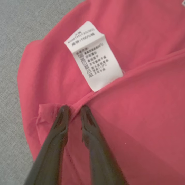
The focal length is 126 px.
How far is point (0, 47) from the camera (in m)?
0.14
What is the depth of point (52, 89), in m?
0.10
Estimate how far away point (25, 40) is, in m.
0.14
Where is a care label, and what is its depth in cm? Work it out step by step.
Position in the image: (93, 58)
Endpoints: (77, 64), (109, 46)
Span in the image = sqrt((109 - 77)^2 + (64 - 46)^2) = 37 px
True span ≈ 2.7 cm
Depth = focal length * true span / span in the image = 126 * 2.7 / 37 = 9.2 cm
